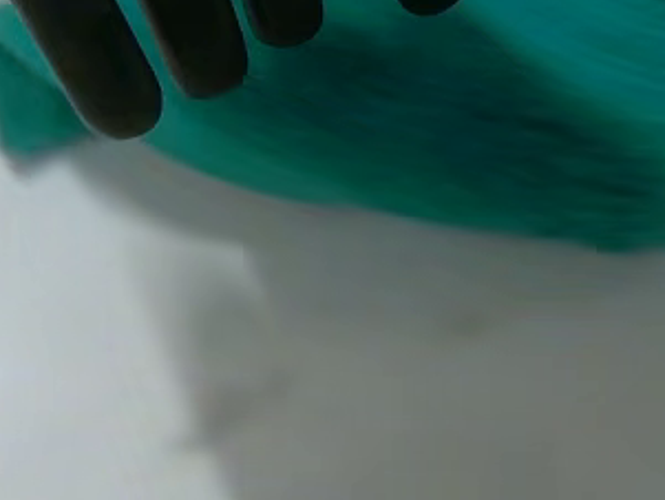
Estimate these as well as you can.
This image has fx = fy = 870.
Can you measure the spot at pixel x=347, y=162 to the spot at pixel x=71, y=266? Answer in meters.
0.091 m

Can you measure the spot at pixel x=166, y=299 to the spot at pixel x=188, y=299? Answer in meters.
0.008 m

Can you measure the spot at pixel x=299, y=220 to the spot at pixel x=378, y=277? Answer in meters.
0.035 m

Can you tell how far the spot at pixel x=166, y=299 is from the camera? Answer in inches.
8.4 in

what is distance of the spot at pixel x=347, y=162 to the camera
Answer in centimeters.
20.7 cm

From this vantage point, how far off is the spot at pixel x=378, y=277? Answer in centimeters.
18.0 cm

